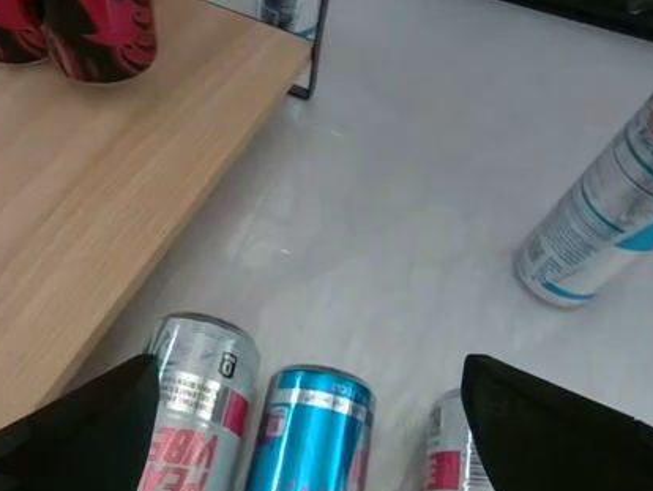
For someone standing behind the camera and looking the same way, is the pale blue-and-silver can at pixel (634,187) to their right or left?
Right.
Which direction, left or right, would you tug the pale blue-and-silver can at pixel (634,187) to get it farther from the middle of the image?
Right.
